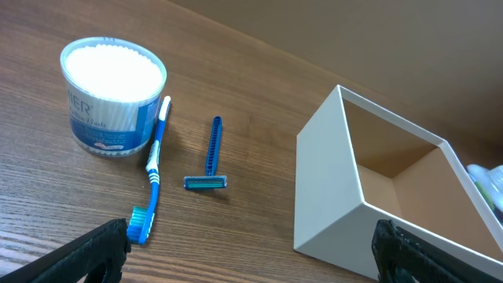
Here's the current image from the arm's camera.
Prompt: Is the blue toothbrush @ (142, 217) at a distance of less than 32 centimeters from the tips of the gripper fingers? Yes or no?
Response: yes

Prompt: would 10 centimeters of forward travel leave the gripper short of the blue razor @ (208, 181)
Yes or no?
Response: yes

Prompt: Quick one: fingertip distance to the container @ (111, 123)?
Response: Approximately 17.5 centimeters.

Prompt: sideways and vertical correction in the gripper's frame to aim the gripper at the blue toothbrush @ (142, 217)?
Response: The gripper should go 9.4 centimeters to the left and 8.2 centimeters down.

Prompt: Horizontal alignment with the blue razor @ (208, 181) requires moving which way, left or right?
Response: I'm going with left.

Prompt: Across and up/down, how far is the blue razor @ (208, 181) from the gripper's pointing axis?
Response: To line the gripper up with the blue razor @ (208, 181) in its own frame, it should move 4.4 centimeters to the left and 7.8 centimeters down.

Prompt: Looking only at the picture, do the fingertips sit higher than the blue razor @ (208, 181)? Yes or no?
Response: No.

